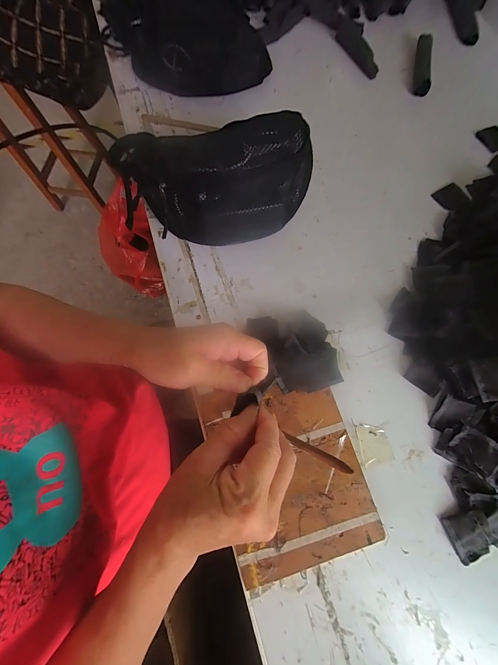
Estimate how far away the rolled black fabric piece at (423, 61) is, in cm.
51.5
